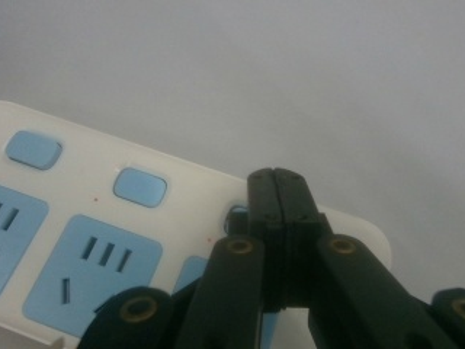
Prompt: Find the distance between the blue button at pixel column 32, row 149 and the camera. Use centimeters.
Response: 11.4 centimeters

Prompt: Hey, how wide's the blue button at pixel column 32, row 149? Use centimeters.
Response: 1.2 centimeters

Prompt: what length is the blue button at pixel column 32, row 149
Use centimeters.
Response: 1.9 centimeters

